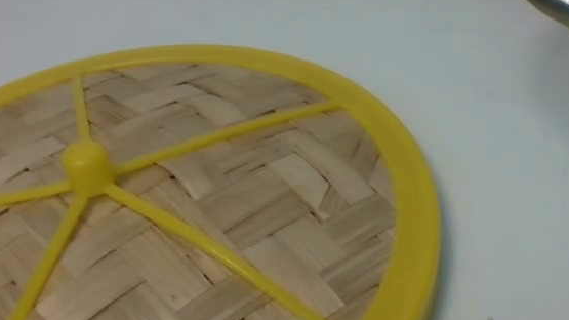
point (14, 49) depth estimate (millimeters): 432
the lid at (98, 273) depth value (millimeters): 279
farther one between point (480, 166) and point (517, 312): point (480, 166)
